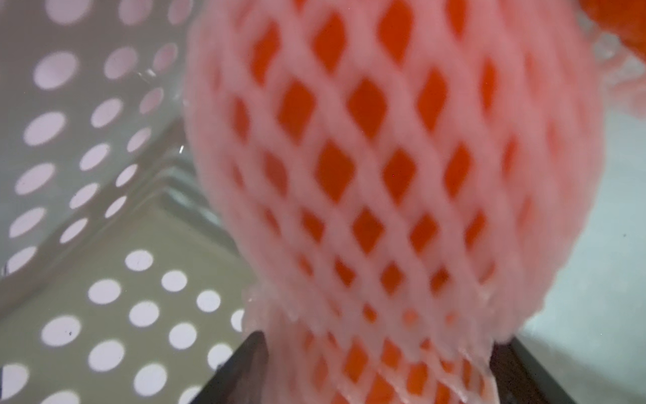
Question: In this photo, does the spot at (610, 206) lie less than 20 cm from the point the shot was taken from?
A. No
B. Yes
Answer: B

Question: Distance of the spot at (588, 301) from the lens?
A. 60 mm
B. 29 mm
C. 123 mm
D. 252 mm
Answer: C

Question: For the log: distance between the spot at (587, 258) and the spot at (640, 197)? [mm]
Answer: 28 mm

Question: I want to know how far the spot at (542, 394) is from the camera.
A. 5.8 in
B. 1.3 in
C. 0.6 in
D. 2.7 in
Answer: D

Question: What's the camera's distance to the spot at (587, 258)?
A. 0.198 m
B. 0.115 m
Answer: B

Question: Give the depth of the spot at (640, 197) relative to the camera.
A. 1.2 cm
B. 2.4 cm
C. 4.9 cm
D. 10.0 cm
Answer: D

